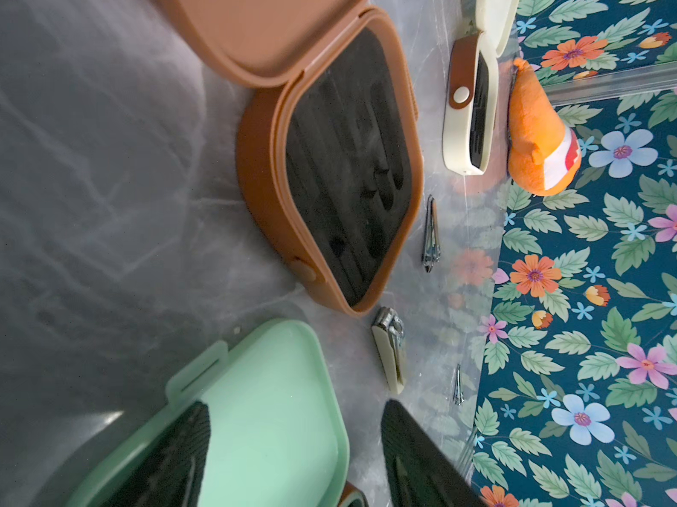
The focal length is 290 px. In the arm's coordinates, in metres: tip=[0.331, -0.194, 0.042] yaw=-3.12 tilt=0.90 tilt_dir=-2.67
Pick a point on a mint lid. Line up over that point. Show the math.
Mint lid: pixel (272, 393)
Spot straight below the gripper: (248, 383)
Error right in the image ~ 0.014 m
Error up in the image ~ -0.010 m
Image right, in the arm's axes = (cos(yaw), sin(yaw)) = (cos(-3.12), sin(-3.12)) = (-1.000, -0.022)
Image up, in the arm's axes = (-sin(yaw), cos(yaw)) = (0.022, -1.000)
Move = error right * image right + error up * image up = 0.014 * (-1.000, -0.022) + (-0.010) * (0.022, -1.000) = (-0.014, 0.010) m
New position = tip + move = (0.331, -0.194) + (-0.014, 0.010) = (0.317, -0.184) m
Length of the move = sqrt((-0.014)**2 + 0.010**2) = 0.017 m
Lined up already (within 0.02 m)? 0.017 < 0.02, so yes
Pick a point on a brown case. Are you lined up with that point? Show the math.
Brown case: pixel (258, 173)
Spot straight below the gripper: (248, 383)
Error right in the image ~ -0.003 m
Error up in the image ~ 0.074 m
Image right, in the arm's axes = (cos(yaw), sin(yaw)) = (cos(-3.12), sin(-3.12)) = (-1.000, -0.022)
Image up, in the arm's axes = (-sin(yaw), cos(yaw)) = (0.022, -1.000)
Move = error right * image right + error up * image up = -0.003 * (-1.000, -0.022) + 0.074 * (0.022, -1.000) = (0.005, -0.074) m
New position = tip + move = (0.331, -0.194) + (0.005, -0.074) = (0.336, -0.268) m
Length of the move = sqrt(0.005**2 + (-0.074)**2) = 0.074 m
Lined up (within 0.02 m)? 0.074 >= 0.02, so no
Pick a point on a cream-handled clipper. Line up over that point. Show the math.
Cream-handled clipper: pixel (390, 354)
Spot straight below the gripper: (248, 383)
Error right in the image ~ 0.121 m
Error up in the image ~ -0.031 m (measured parallel to the ground, though from here the point appears above the landing spot)
Image right, in the arm's axes = (cos(yaw), sin(yaw)) = (cos(-3.12), sin(-3.12)) = (-1.000, -0.022)
Image up, in the arm's axes = (-sin(yaw), cos(yaw)) = (0.022, -1.000)
Move = error right * image right + error up * image up = 0.121 * (-1.000, -0.022) + (-0.031) * (0.022, -1.000) = (-0.122, 0.028) m
New position = tip + move = (0.331, -0.194) + (-0.122, 0.028) = (0.209, -0.166) m
Length of the move = sqrt((-0.122)**2 + 0.028**2) = 0.125 m
Lined up already (within 0.02 m)? 0.125 >= 0.02, so no
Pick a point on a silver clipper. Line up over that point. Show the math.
Silver clipper: pixel (431, 235)
Spot straight below the gripper: (248, 383)
Error right in the image ~ 0.201 m
Error up in the image ~ 0.045 m
Image right, in the arm's axes = (cos(yaw), sin(yaw)) = (cos(-3.12), sin(-3.12)) = (-1.000, -0.022)
Image up, in the arm's axes = (-sin(yaw), cos(yaw)) = (0.022, -1.000)
Move = error right * image right + error up * image up = 0.201 * (-1.000, -0.022) + 0.045 * (0.022, -1.000) = (-0.200, -0.049) m
New position = tip + move = (0.331, -0.194) + (-0.200, -0.049) = (0.131, -0.243) m
Length of the move = sqrt((-0.200)**2 + (-0.049)**2) = 0.206 m
Lined up already (within 0.02 m)? 0.206 >= 0.02, so no
